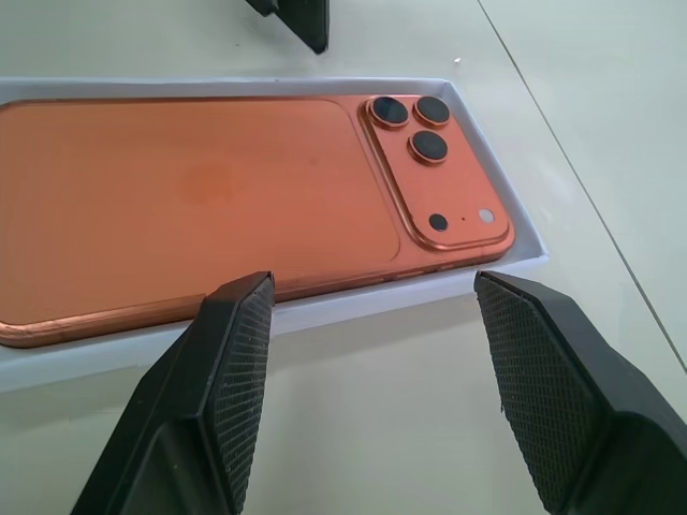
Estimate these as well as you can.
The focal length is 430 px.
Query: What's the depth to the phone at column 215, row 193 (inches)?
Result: 5.1 inches
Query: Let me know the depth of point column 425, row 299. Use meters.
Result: 0.154 meters
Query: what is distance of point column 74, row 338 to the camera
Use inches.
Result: 4.1 inches
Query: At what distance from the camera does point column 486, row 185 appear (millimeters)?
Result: 170 millimeters
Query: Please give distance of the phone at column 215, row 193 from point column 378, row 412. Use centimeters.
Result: 8.2 centimeters
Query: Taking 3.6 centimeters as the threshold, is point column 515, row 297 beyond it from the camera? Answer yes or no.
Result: yes
